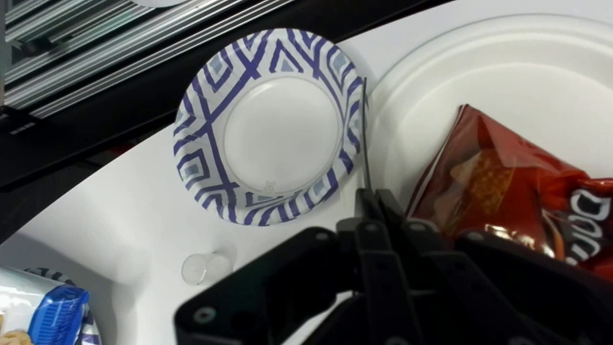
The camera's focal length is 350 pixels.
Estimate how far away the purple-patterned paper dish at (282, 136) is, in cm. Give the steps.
Physical size ≈ 15.0 cm
Edge pixels: (263, 226), (271, 29)
Apparent size = sqrt((271 - 263)^2 + (226 - 29)^2) = 197 px
Depth = focal length * physical size / apparent size = 350 * 15.0 / 197 = 26.6 cm
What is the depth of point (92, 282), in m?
0.307
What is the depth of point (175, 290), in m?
0.283
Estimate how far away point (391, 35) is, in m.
0.282
